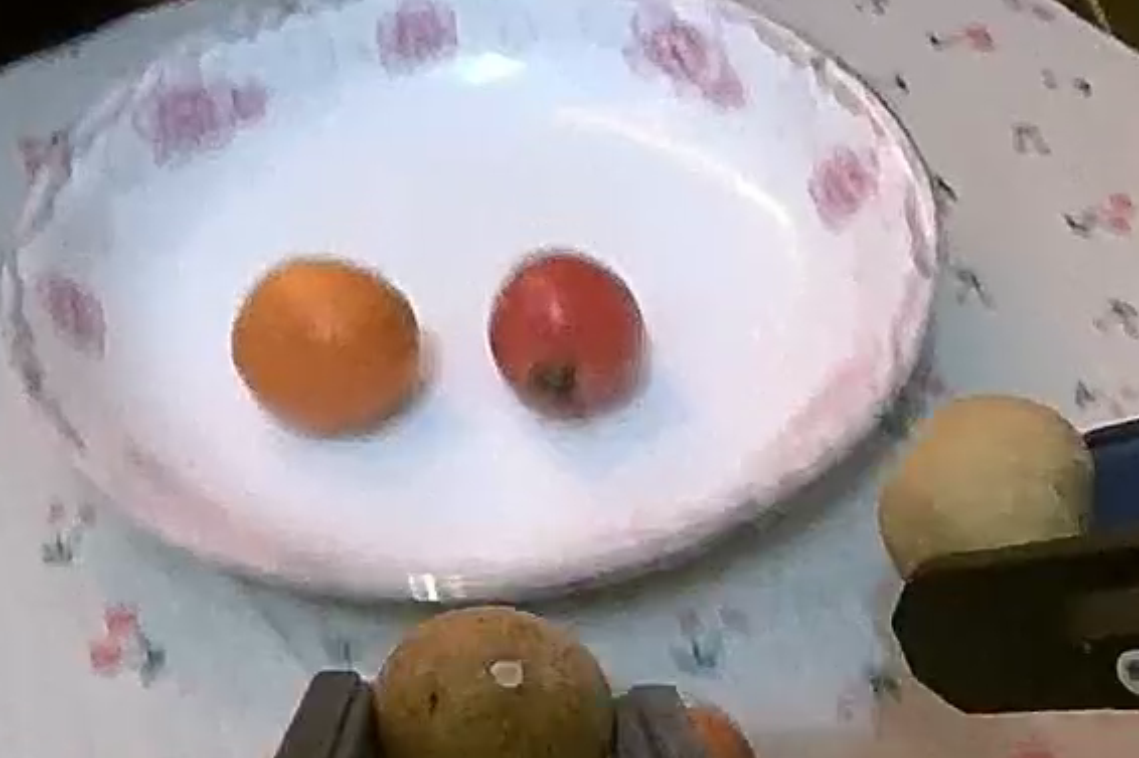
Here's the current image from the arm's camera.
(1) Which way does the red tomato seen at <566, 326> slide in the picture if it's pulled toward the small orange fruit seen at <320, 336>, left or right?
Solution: Left
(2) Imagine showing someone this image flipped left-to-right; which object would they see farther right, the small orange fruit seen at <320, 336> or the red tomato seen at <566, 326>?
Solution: The small orange fruit
